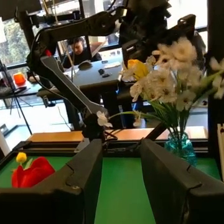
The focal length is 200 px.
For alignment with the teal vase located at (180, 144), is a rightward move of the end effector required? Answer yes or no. yes
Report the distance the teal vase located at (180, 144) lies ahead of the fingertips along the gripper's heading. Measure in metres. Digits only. 0.335
